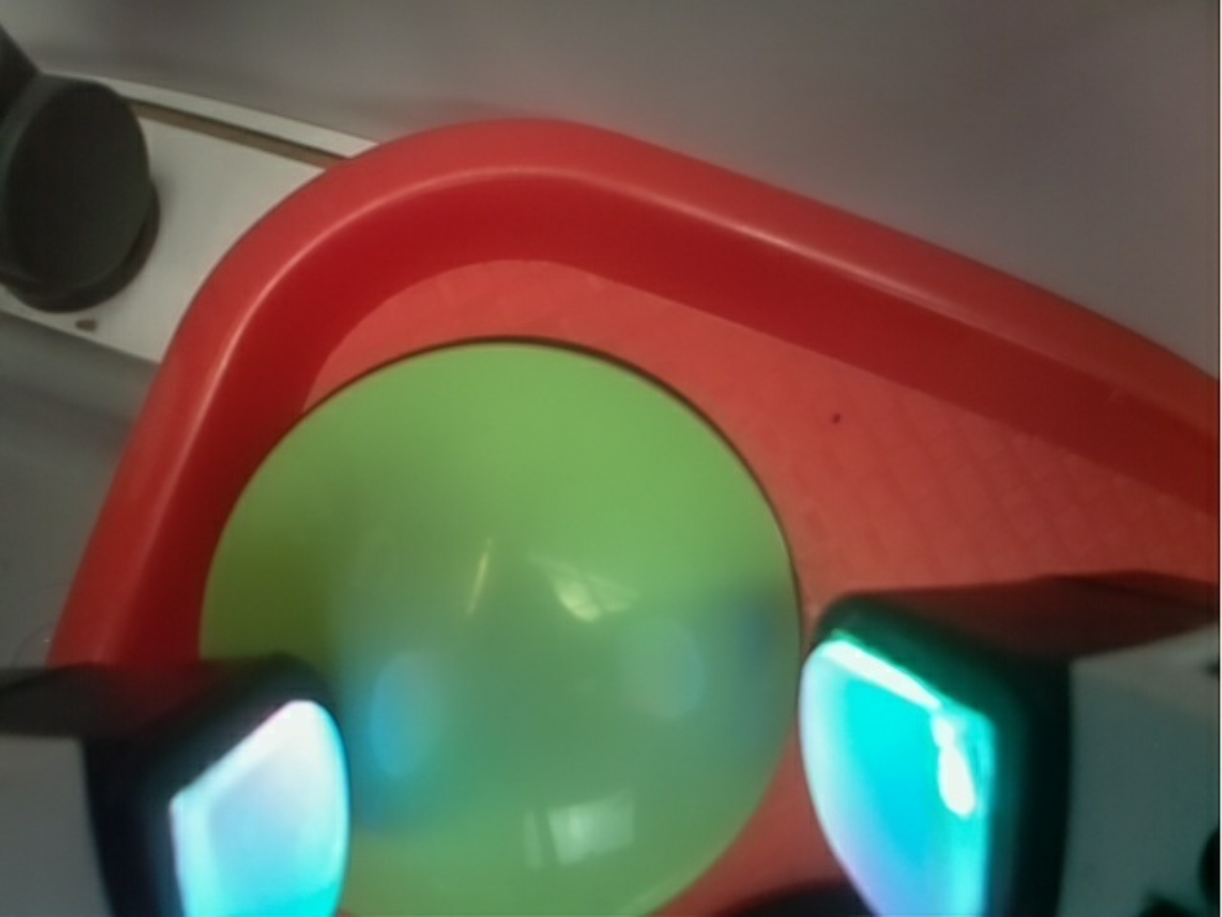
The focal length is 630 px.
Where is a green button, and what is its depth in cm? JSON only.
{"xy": [512, 591], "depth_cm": 7.1}
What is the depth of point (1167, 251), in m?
0.11
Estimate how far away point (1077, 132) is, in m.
0.11
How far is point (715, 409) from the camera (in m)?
0.11
